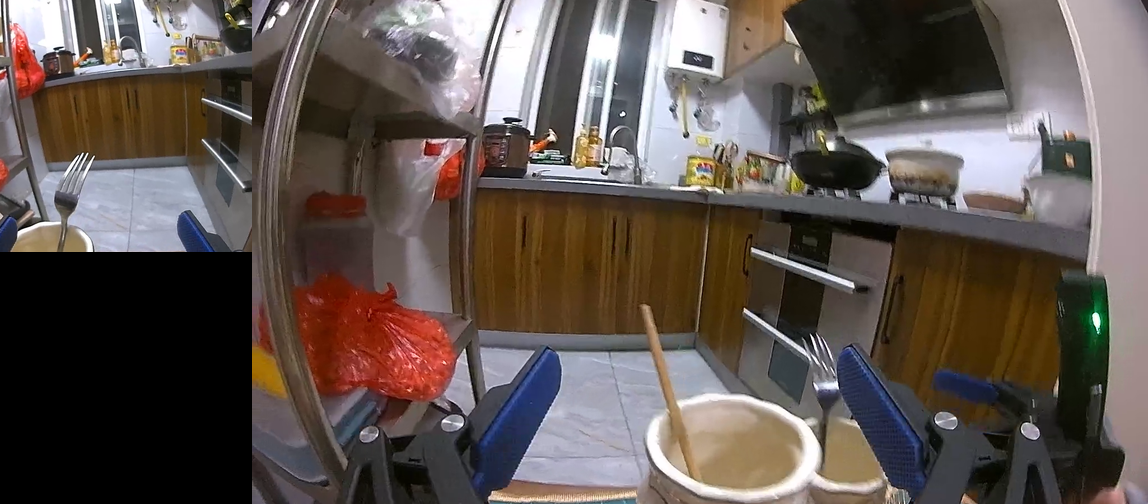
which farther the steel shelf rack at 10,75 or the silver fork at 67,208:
the steel shelf rack
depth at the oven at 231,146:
71.5 cm
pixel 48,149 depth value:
163.7 cm
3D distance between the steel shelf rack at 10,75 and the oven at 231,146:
92.1 cm
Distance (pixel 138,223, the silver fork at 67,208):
95.7 cm
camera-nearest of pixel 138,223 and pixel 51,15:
pixel 138,223
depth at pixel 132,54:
189.1 cm
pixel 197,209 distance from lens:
104.9 cm
